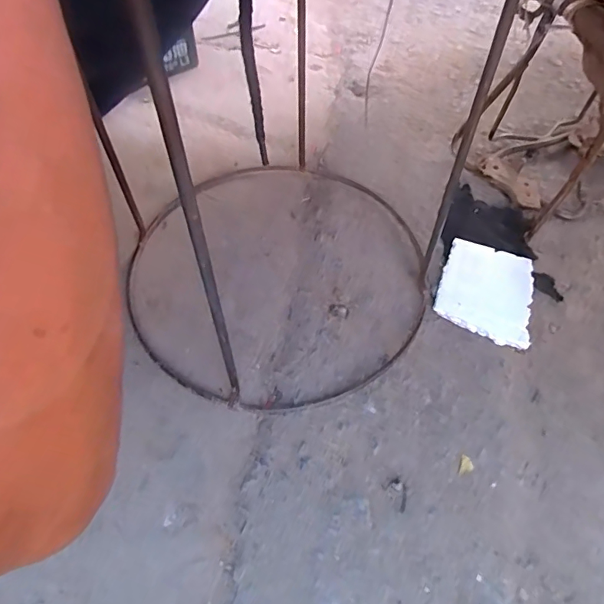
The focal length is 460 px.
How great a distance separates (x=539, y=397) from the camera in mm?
482

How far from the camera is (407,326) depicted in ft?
1.68

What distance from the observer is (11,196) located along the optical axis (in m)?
0.13

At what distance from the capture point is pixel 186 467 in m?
0.43

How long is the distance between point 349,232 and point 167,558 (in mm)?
394

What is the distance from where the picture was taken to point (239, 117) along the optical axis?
697 millimetres

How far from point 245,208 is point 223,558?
0.39m

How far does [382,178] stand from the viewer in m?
0.64

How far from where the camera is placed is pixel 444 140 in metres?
0.67

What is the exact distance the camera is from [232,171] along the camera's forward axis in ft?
2.05

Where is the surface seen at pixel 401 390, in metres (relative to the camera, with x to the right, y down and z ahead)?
(0.102, 0.090, 0.473)

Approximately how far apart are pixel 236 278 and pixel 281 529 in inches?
10.41

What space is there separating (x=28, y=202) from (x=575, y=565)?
480 millimetres

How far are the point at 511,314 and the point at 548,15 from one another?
0.32m

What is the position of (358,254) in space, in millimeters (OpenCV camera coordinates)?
(69, -57, 557)

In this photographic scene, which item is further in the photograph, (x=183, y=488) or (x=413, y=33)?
(x=413, y=33)

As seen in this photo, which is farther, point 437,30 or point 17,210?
point 437,30

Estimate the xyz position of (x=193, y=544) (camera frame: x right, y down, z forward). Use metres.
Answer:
(-0.092, 0.204, 0.397)

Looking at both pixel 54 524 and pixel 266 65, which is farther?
pixel 266 65

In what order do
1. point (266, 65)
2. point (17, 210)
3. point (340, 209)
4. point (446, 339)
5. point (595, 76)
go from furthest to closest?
point (266, 65)
point (340, 209)
point (446, 339)
point (595, 76)
point (17, 210)

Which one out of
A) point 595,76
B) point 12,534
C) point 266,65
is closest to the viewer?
point 12,534

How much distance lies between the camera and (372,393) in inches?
18.39

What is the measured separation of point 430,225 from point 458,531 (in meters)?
0.35
